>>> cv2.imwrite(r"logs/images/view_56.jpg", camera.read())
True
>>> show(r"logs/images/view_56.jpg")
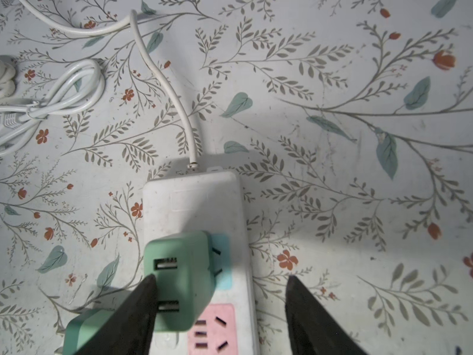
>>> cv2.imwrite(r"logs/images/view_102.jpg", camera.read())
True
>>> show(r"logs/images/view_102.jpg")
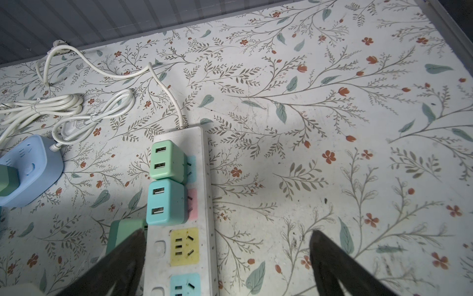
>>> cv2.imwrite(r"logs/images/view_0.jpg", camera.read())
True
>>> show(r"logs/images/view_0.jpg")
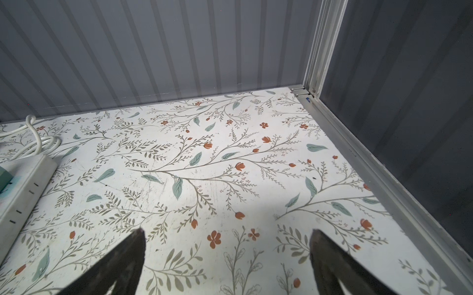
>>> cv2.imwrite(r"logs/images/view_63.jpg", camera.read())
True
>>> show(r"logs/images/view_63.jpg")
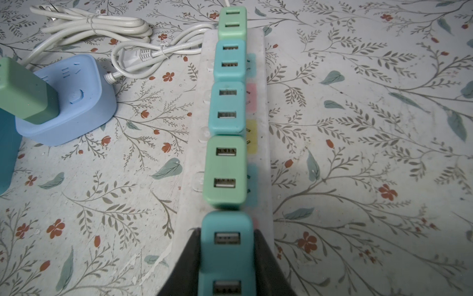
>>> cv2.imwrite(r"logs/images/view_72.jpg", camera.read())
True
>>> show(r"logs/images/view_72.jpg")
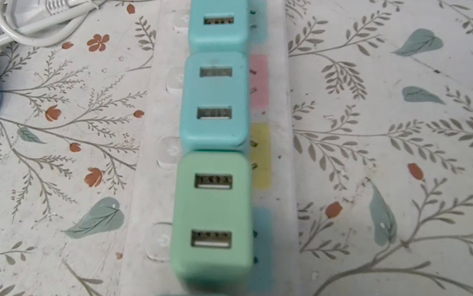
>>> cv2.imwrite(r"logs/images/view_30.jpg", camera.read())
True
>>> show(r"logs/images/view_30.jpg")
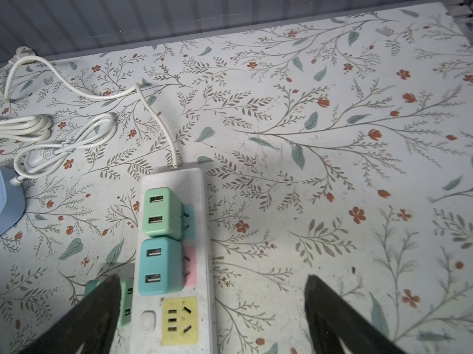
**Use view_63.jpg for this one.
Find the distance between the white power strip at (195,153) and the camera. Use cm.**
15.4

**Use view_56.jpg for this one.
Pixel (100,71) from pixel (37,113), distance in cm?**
7.6

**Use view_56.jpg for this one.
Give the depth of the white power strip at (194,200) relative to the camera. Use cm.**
14.7

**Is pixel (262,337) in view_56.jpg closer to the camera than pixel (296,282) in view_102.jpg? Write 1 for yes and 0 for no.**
1

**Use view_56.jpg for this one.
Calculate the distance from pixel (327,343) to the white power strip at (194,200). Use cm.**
10.8

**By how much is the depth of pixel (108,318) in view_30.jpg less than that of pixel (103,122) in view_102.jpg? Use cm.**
24.5

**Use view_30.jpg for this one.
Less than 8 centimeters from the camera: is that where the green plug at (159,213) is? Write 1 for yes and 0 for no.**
0

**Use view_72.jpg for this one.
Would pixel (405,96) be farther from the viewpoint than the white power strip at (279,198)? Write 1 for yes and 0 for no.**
1

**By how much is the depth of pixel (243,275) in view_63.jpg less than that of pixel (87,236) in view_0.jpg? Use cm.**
14.4

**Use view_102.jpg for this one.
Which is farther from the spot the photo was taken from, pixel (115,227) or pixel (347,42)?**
pixel (347,42)

